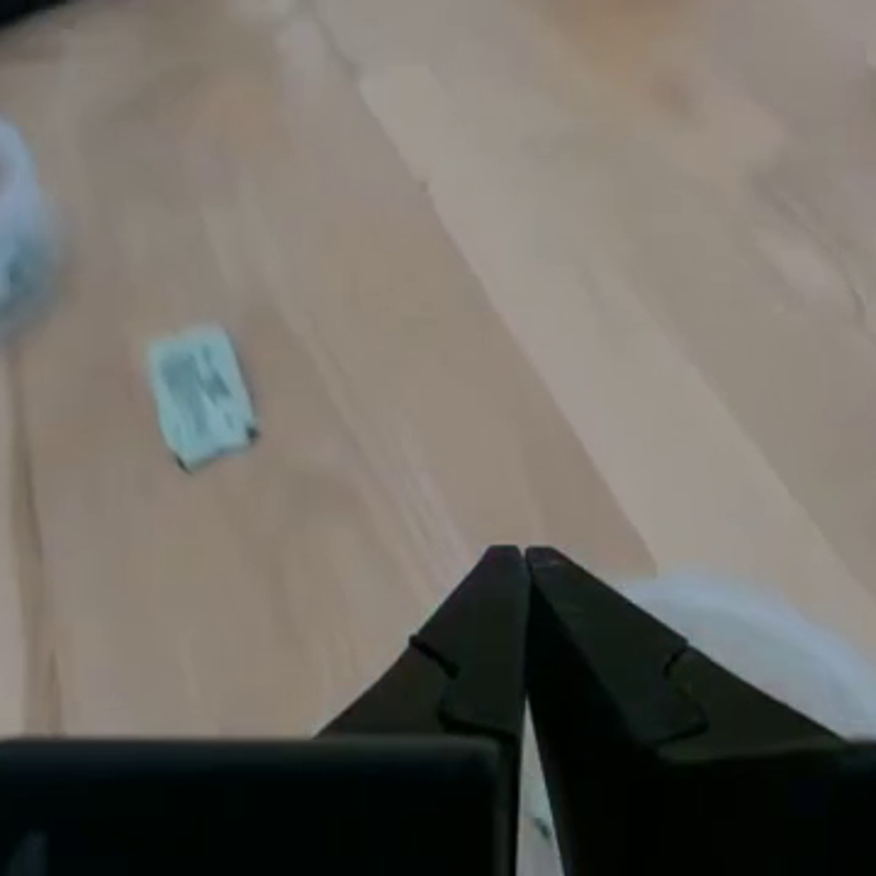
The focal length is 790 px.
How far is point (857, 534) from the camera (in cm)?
22.1
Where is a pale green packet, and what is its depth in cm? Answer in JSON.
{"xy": [191, 361], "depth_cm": 30.3}
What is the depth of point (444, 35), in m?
0.39
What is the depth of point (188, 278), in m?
0.33
